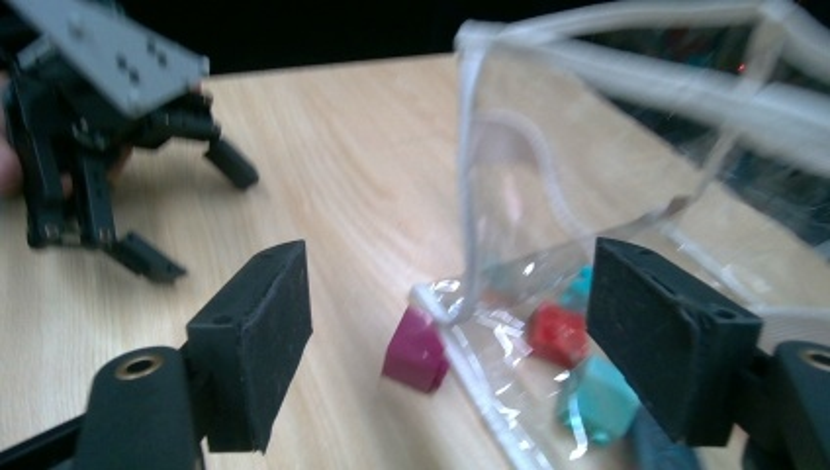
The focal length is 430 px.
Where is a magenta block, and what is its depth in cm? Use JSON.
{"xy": [415, 365], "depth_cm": 22.4}
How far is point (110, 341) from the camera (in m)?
0.235
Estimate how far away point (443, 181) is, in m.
0.376
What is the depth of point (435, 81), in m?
0.498
